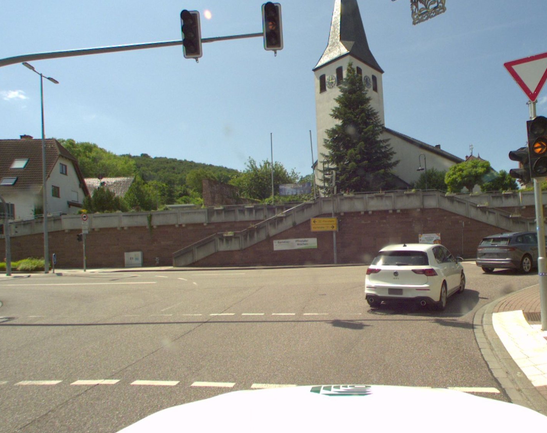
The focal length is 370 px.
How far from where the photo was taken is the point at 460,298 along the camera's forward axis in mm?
8651

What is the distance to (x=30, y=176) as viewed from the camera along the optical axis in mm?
42755

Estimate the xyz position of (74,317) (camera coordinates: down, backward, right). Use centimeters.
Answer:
(225, -905, -432)

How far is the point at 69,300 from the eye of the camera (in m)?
12.5

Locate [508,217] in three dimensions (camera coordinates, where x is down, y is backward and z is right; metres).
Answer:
(0.01, -26.47, 18.34)

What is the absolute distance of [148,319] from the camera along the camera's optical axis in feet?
26.9

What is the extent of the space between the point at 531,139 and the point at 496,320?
3213 millimetres

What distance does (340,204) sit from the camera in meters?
28.7

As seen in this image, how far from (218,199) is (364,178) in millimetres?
15260

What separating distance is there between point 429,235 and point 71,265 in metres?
30.8

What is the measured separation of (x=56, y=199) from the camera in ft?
148

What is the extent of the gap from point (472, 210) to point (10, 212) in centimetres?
3167

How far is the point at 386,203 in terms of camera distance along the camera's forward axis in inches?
1102

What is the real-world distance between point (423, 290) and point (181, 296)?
7.49 meters

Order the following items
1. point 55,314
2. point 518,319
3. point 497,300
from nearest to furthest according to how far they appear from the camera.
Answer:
point 518,319, point 497,300, point 55,314

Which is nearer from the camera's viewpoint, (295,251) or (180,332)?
(180,332)

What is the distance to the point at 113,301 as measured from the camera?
11.4m

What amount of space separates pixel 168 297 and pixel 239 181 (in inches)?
1682

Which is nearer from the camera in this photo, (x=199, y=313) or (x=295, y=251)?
(x=199, y=313)

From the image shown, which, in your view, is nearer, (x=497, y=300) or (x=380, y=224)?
(x=497, y=300)

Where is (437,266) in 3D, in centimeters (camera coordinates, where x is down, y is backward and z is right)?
(106, -750, 356)

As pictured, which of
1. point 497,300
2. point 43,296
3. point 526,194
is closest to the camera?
point 497,300

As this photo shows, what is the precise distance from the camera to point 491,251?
1303 centimetres
